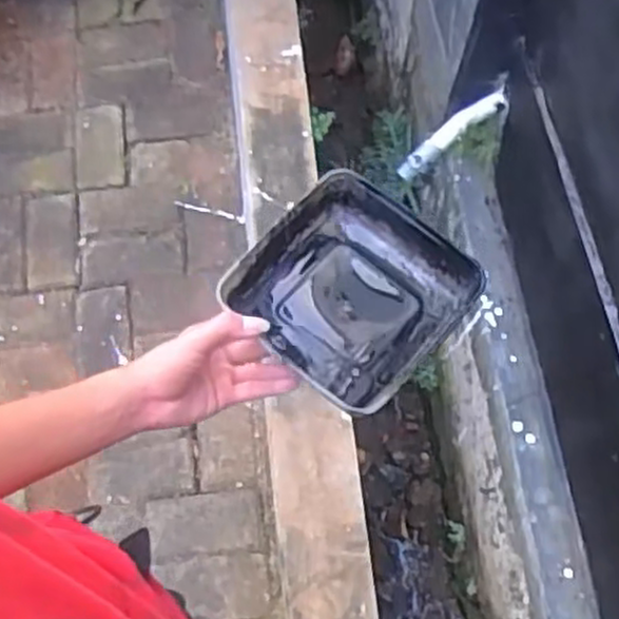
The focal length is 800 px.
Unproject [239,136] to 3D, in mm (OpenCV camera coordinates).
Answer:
(-134, -332, 1520)

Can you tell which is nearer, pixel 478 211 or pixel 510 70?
pixel 510 70

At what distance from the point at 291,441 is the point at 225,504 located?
0.214 m

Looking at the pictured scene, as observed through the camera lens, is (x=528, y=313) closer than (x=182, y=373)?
No

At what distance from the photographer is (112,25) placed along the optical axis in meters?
1.778

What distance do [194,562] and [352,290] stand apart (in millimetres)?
866

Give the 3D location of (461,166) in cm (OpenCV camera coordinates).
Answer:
(29.3, -27.7, 154.6)

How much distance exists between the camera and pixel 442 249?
25.63 inches

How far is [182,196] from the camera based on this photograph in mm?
1629

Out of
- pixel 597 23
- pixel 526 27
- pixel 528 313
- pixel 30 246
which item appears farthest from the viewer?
pixel 30 246

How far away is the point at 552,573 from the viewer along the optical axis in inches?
49.54

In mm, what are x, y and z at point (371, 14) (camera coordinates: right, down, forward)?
(159, -756, 2034)

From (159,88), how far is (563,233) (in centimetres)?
95.0

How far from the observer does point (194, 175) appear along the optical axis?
167.1 cm

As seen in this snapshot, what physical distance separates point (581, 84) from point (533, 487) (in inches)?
24.58

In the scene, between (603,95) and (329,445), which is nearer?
(603,95)

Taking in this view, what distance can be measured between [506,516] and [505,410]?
0.192 m

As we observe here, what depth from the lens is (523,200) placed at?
1501 millimetres

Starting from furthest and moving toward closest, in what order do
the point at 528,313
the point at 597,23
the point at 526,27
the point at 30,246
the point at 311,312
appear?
the point at 30,246
the point at 528,313
the point at 526,27
the point at 597,23
the point at 311,312

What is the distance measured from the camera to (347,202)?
2.259ft

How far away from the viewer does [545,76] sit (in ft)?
4.102

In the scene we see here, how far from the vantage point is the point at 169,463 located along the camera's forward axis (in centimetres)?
144.6

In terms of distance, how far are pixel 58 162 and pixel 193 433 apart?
65.4 cm
